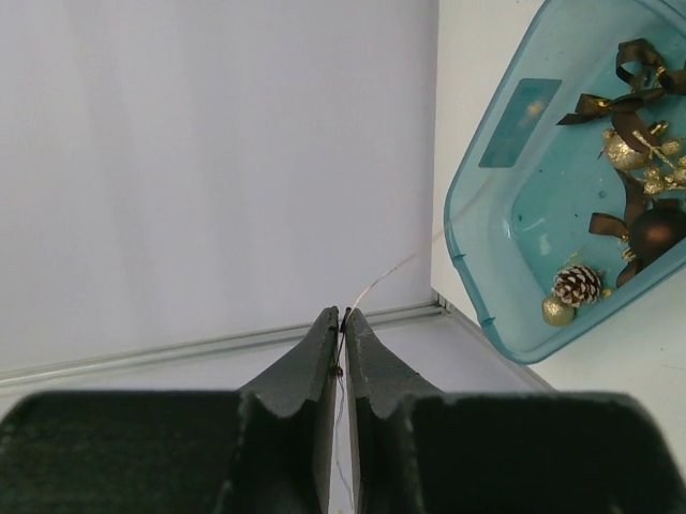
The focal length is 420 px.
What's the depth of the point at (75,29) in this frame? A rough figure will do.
589 millimeters
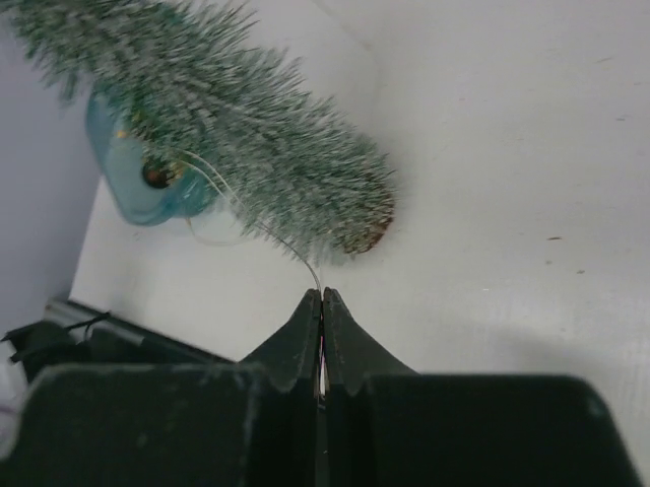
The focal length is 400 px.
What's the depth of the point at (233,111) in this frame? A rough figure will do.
241 millimeters
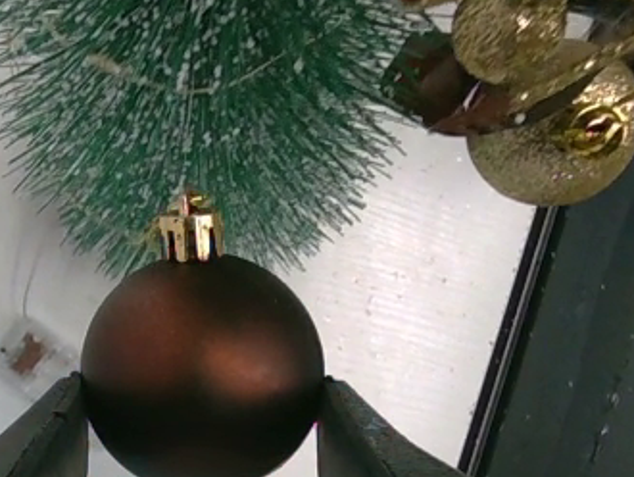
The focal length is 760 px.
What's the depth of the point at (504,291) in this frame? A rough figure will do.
458 millimeters
